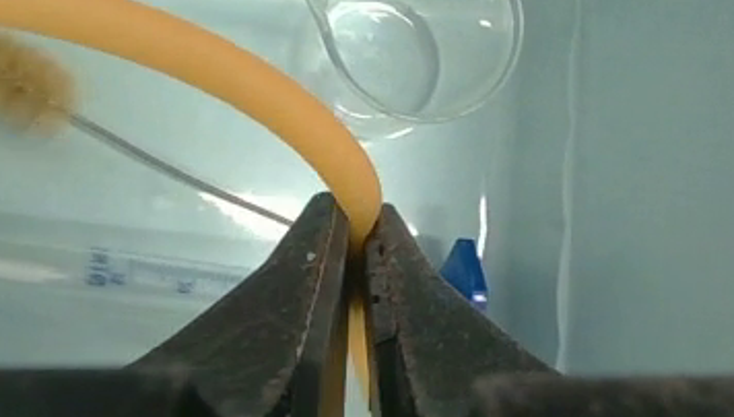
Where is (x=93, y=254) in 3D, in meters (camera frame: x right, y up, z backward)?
(-0.087, -0.014, -0.286)

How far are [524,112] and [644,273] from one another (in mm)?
80

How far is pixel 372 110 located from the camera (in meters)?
0.301

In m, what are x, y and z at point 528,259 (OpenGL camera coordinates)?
(0.053, -0.016, -0.293)

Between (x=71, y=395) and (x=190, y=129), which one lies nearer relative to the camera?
(x=71, y=395)

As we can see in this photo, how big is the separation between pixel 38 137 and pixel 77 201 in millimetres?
24

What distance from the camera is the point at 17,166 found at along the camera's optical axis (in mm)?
280

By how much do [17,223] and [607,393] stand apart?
0.273 meters

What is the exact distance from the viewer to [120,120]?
0.288 metres

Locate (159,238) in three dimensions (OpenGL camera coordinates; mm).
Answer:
(-67, -9, -290)

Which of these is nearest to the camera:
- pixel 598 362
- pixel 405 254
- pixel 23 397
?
pixel 23 397

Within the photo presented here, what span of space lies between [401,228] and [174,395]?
0.086 meters

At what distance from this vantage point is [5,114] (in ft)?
0.914

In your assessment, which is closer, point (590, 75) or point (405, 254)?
point (405, 254)

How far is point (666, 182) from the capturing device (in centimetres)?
23.3

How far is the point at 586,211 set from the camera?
0.273 m

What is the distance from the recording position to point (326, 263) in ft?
0.364

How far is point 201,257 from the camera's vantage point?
29.3 cm

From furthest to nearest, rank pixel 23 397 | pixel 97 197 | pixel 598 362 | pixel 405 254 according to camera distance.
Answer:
pixel 97 197 > pixel 598 362 > pixel 405 254 > pixel 23 397

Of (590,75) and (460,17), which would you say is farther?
(460,17)

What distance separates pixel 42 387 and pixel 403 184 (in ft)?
0.889

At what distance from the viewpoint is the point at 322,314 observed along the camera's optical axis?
0.327 ft

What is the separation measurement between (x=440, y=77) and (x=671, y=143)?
9.8 cm
